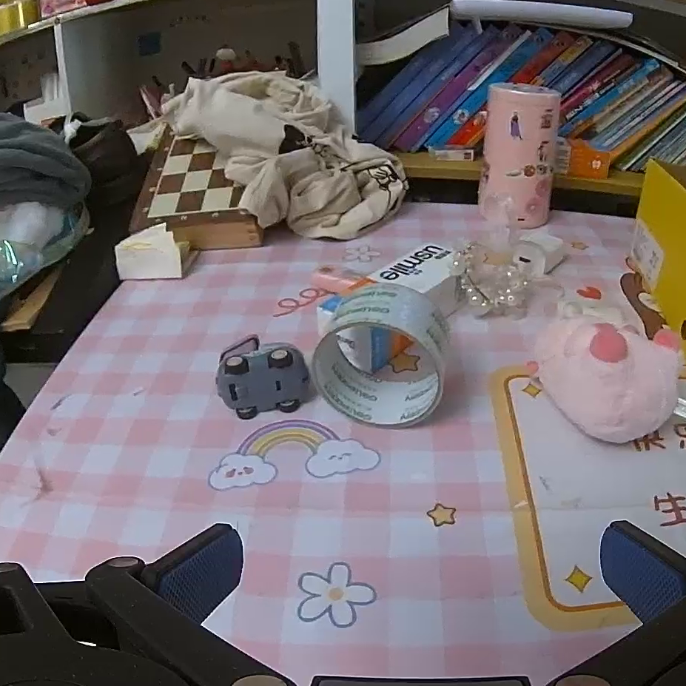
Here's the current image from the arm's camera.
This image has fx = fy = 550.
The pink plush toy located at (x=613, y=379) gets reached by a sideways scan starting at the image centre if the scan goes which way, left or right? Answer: right
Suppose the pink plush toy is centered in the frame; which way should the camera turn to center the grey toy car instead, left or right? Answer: left
